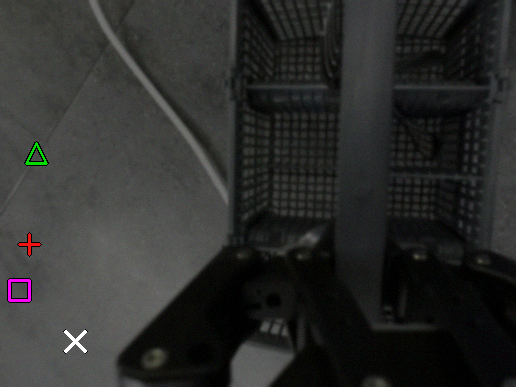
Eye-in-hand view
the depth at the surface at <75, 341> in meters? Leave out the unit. 0.638
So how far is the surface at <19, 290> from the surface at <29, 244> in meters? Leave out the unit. 0.093
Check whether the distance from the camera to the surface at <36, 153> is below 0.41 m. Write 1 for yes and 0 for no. 0
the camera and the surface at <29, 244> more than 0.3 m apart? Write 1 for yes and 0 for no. 1
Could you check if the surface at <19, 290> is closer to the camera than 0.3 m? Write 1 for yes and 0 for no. 0
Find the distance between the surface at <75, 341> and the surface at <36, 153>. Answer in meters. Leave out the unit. 0.300
